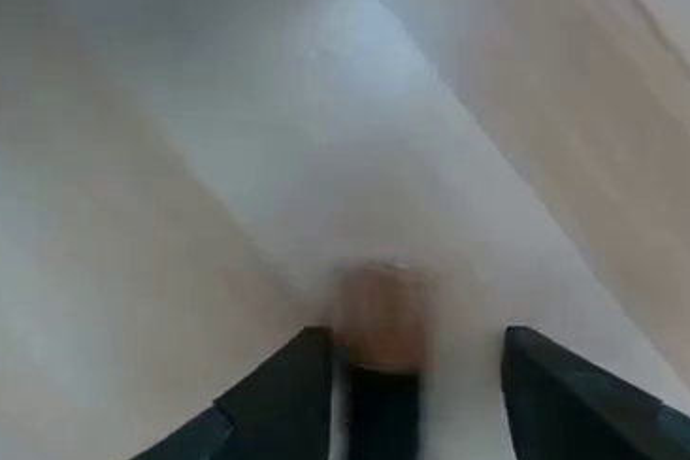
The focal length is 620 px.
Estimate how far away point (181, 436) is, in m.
0.068
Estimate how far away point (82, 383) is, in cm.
11.1
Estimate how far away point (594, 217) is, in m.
0.110
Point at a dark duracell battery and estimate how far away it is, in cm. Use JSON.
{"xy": [379, 295], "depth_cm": 10.6}
